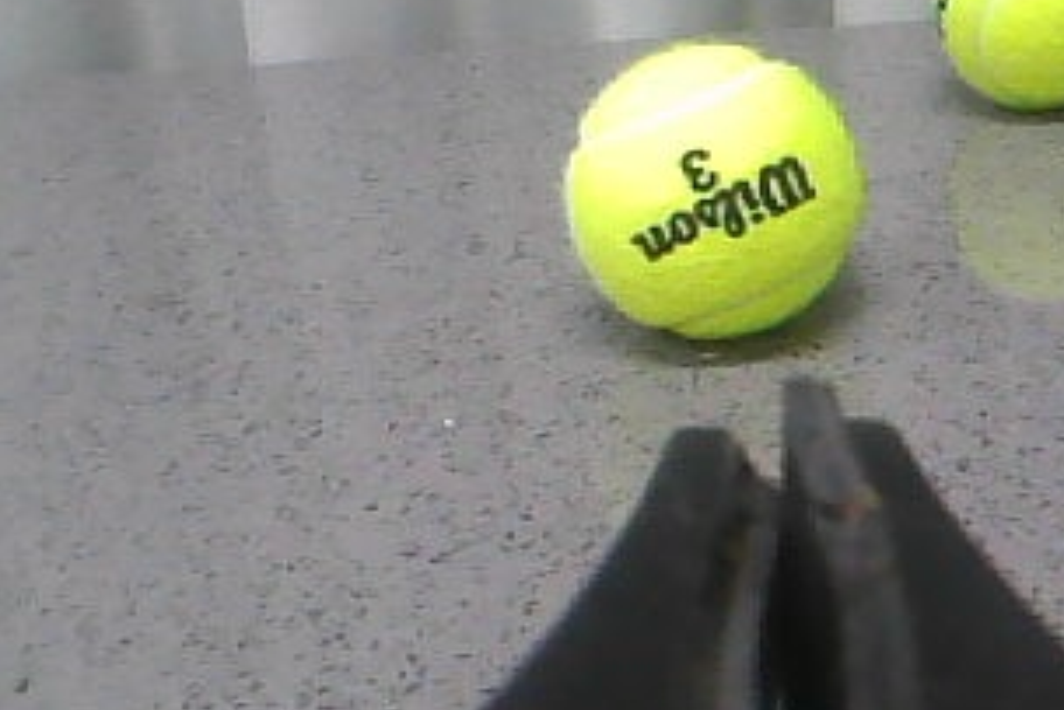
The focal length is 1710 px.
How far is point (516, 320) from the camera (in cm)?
41.6
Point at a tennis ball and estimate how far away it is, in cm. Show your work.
Pixel: (712, 169)
Opposite edges: (575, 149), (853, 233)
Size in pixels = sqrt((853 - 575)^2 + (233 - 149)^2) = 290 px
Actual size ≈ 6.5 cm
Distance from the camera = focal length * actual size / size in pixels = 1710 * 6.5 / 290 = 38.3 cm
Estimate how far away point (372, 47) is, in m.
0.681
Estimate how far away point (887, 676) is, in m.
0.083
